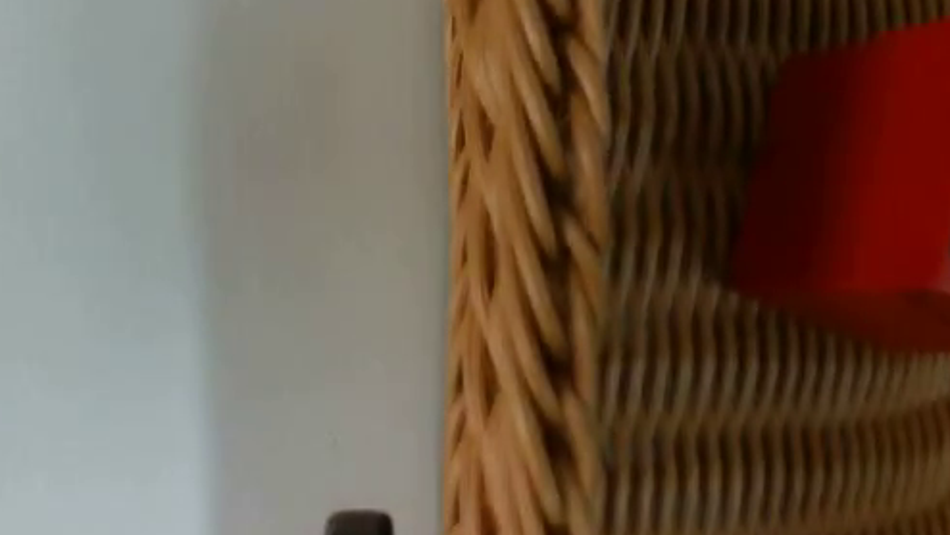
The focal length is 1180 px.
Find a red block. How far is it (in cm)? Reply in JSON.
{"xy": [858, 208], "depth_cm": 20.2}
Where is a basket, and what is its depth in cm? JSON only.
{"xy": [704, 491], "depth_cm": 23.5}
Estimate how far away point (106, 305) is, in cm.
19.9
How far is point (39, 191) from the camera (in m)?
0.194
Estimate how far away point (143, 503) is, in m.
0.204
